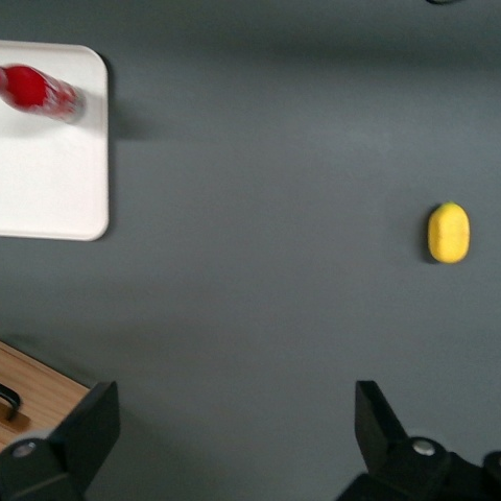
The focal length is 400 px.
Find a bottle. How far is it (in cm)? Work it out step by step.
Location: (26, 89)
Opposite edges: (16, 107), (29, 67)
Size in pixels = √((29 − 16)² + (107 − 67)²) = 42 px
True size ≈ 4.6 cm
Distance = focal length × true size ÷ size in pixels = 400 × 4.6 ÷ 42 = 43.8 cm
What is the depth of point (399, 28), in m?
0.55
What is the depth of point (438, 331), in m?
0.63
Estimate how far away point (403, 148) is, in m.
0.58
